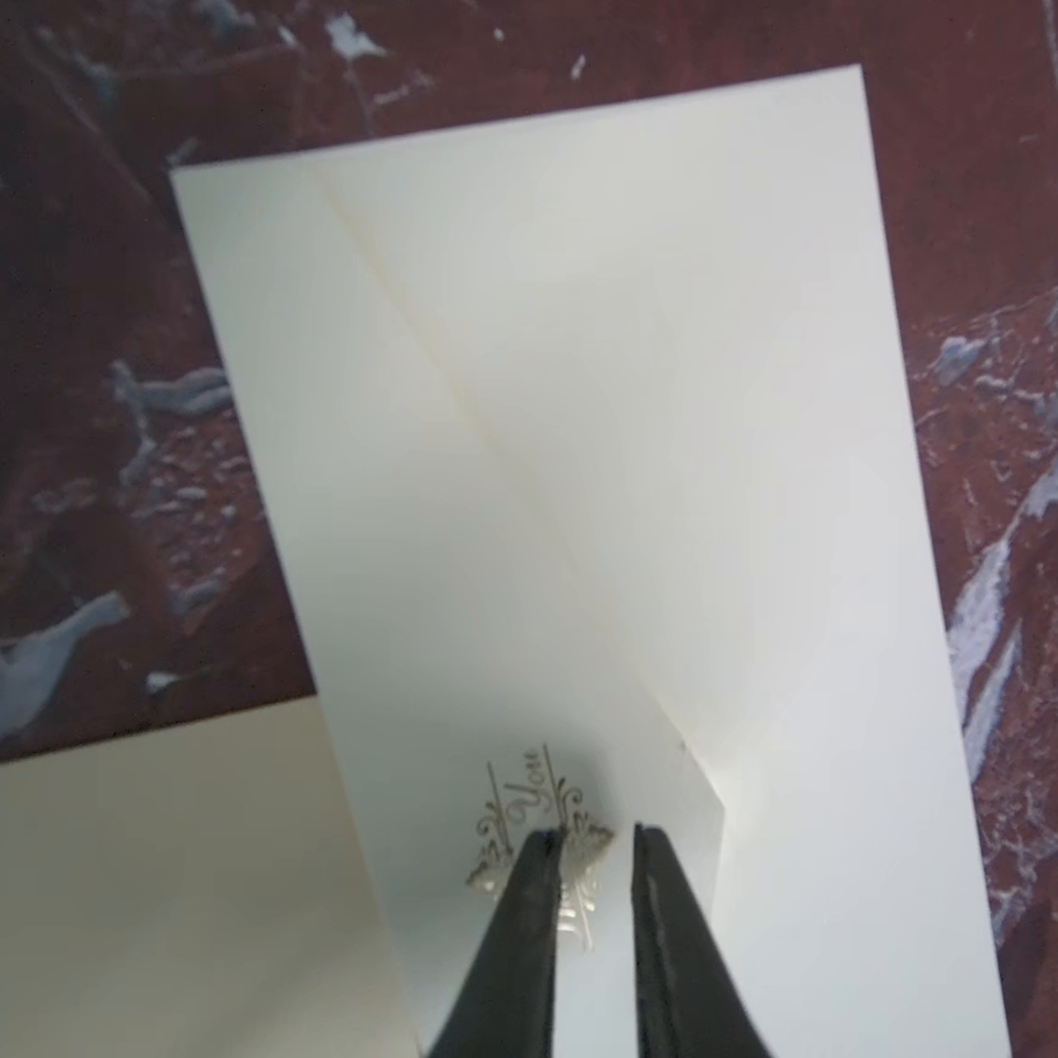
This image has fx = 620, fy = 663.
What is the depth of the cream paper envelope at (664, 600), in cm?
11.1
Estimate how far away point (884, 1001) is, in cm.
12.3
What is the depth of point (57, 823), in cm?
9.3
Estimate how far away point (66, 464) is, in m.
0.09
